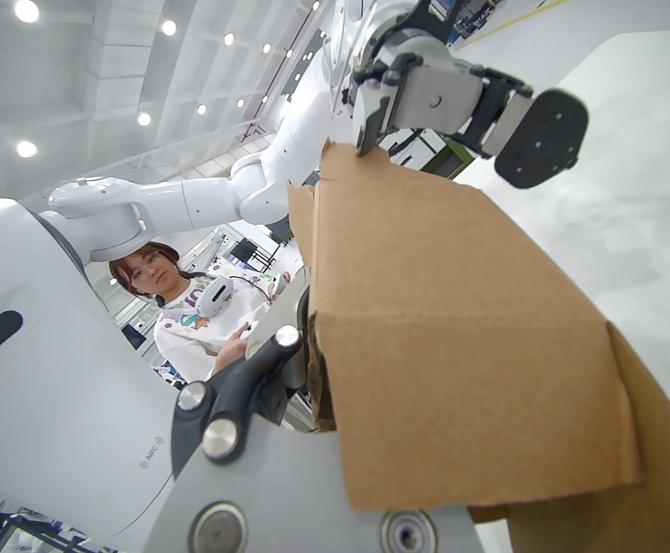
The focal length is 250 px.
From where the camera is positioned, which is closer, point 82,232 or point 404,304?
point 404,304

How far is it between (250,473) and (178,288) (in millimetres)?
977

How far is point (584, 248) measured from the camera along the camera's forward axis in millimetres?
213

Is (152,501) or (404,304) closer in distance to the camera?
(404,304)

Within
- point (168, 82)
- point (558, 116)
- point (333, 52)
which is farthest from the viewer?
point (168, 82)

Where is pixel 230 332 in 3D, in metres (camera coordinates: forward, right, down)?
(0.826, -0.339, 0.236)

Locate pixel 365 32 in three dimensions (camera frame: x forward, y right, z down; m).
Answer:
(0.210, 0.029, -0.200)

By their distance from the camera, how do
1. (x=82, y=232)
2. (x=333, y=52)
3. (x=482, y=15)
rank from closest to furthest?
(x=333, y=52) < (x=82, y=232) < (x=482, y=15)

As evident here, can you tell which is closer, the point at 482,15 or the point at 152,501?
the point at 152,501

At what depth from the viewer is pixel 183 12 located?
346.7 cm

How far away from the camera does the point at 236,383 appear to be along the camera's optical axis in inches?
2.63

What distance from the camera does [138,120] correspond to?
4208 millimetres

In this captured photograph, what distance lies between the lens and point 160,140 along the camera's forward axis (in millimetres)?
4776

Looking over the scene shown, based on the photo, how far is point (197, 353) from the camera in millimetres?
796

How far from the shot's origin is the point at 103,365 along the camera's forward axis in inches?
11.86

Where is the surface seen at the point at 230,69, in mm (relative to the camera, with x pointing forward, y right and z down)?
(4896, -2043, -3876)

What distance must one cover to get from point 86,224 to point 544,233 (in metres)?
0.632

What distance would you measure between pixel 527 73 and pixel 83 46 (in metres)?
5.208

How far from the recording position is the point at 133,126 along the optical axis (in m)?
4.224

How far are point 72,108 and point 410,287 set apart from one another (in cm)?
562.9

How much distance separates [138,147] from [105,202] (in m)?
5.647

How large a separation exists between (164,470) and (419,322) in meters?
0.431

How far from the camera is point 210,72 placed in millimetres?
4615
